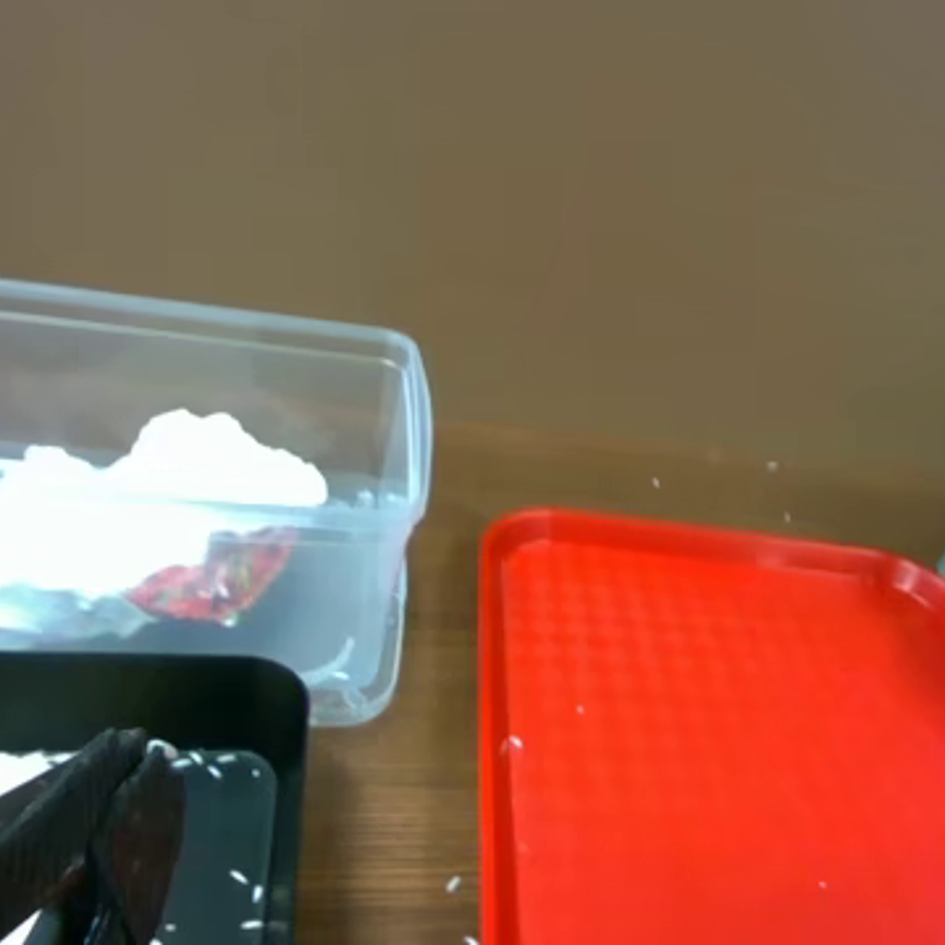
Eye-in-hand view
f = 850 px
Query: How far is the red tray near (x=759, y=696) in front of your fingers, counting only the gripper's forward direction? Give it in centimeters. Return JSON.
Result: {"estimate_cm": 25.9}
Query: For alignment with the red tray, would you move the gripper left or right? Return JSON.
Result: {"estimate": "right"}
